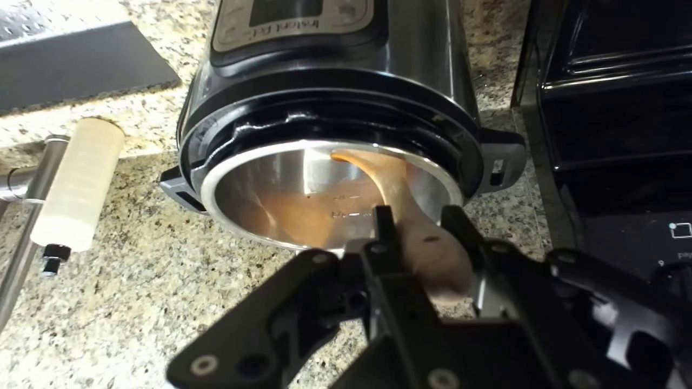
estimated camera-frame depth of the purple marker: Not in this picture.
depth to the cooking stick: 5.4 inches.
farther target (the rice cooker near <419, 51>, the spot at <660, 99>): The spot at <660, 99>.
